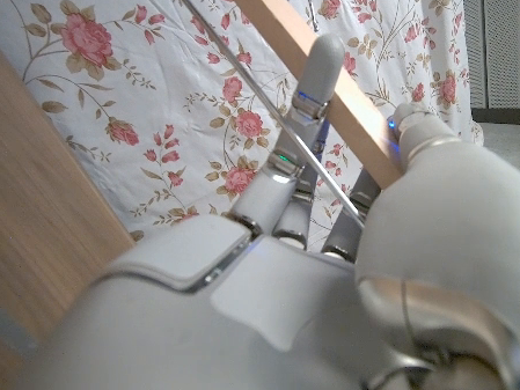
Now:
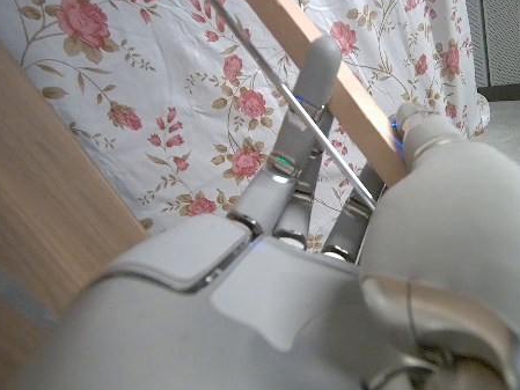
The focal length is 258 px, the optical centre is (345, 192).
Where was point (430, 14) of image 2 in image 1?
[429, 45]
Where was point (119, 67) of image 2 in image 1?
[120, 85]
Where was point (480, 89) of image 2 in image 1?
[477, 112]
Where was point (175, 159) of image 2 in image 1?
[169, 174]
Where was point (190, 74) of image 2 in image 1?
[190, 94]
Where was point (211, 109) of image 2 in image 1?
[208, 127]
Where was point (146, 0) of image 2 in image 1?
[151, 22]
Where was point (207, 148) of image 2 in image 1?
[202, 165]
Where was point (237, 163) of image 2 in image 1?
[231, 180]
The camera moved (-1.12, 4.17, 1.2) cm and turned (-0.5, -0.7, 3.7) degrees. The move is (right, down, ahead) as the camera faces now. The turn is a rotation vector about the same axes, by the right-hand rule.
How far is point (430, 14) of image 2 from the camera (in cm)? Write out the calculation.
Same point in image 1: (429, 45)
Lens distortion: small, but non-square pixels can throw off triangulation
Depth by eye ≈ 63.8 cm
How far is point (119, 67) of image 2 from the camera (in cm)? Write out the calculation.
Same point in image 1: (120, 85)
Lens distortion: small, but non-square pixels can throw off triangulation
Depth by eye ≈ 40.3 cm
